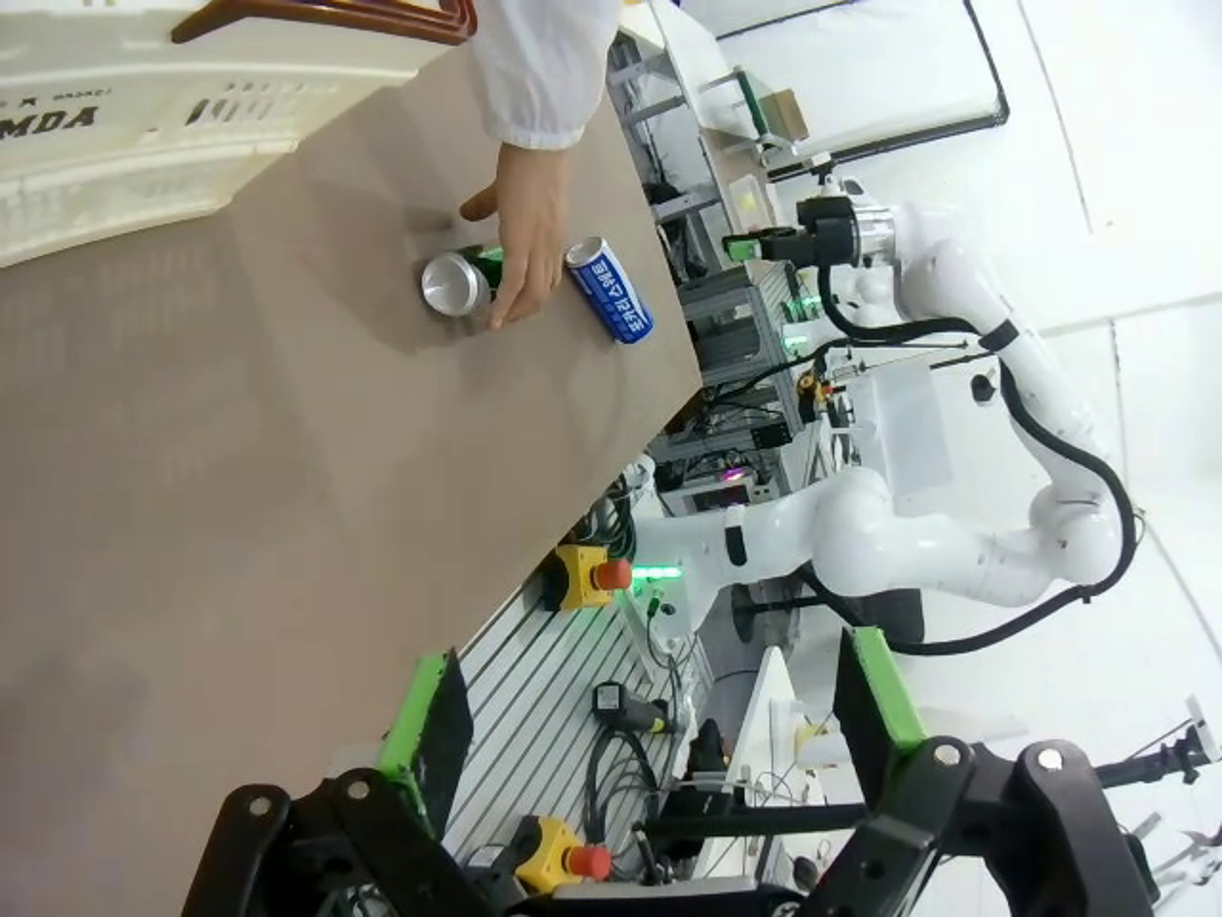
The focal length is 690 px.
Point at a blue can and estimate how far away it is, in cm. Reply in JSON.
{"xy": [596, 268], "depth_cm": 74.6}
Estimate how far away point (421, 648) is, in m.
0.46
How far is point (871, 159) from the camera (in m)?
3.58
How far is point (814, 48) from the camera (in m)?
3.41
